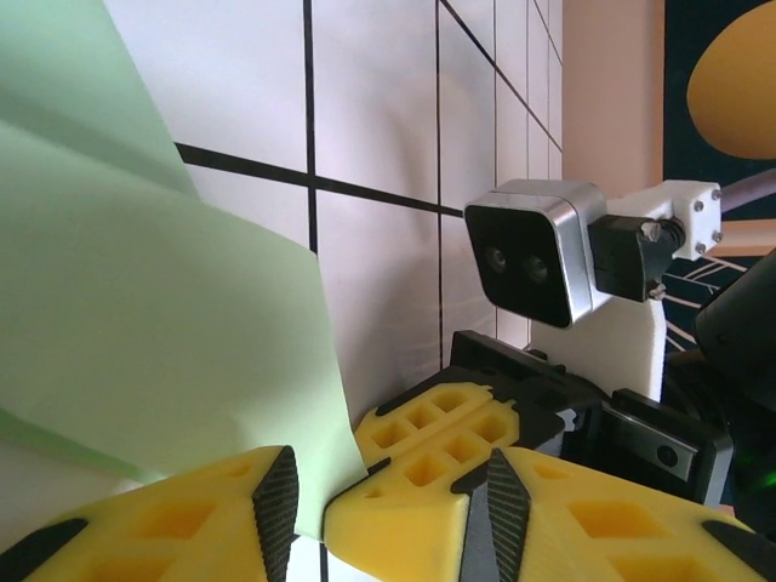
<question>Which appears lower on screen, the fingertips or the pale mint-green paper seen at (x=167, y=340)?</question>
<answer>The fingertips.</answer>
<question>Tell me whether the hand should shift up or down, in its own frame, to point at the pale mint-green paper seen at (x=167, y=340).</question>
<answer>Up.</answer>
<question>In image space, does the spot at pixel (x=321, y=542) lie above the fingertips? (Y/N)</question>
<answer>N.</answer>
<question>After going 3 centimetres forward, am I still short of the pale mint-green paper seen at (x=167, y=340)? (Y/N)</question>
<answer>N.</answer>
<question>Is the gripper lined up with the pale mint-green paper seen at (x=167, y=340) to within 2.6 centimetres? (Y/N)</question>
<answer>N.</answer>
